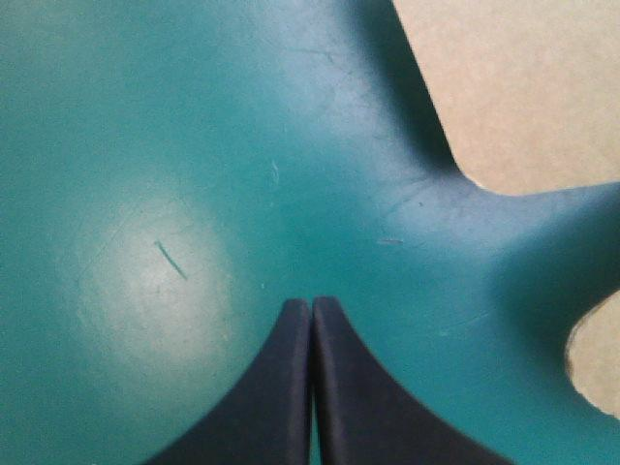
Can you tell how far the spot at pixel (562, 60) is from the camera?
~16.8 cm
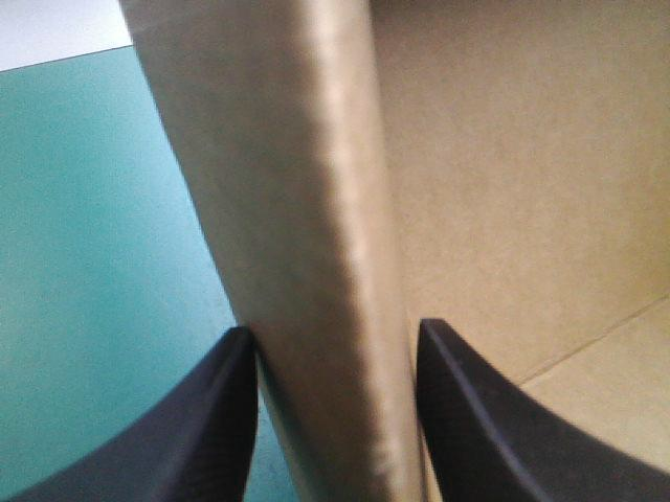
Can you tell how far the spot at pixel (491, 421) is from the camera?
~7.6 cm
